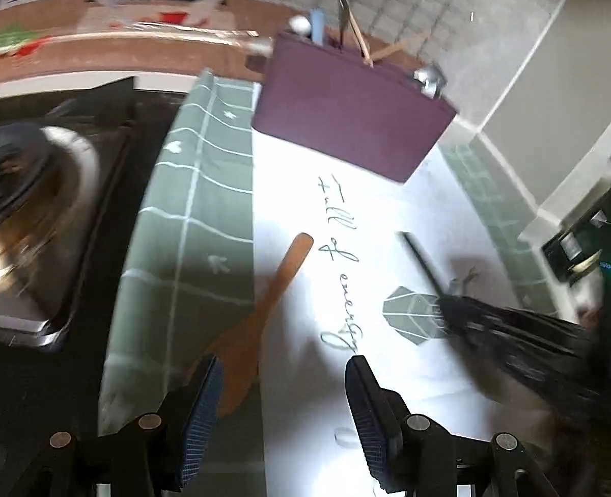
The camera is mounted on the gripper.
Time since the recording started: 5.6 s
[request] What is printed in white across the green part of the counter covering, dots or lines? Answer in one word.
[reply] Lines
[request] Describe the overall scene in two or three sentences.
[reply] A wooden spoon lies on a green and white covering with writing on it, next to a stove on a kitchen counter. A purple container filled with utensils stands at the far end. Black gripper fingers show at the bottom, and a blurry black mechanical arm reaches in from the right.
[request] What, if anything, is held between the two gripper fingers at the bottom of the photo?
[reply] Nothing is held between the two fingers at the bottom.
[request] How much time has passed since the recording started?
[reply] 5.6 s have passed since the recording started.
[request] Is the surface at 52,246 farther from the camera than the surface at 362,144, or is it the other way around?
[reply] surface at 362,144
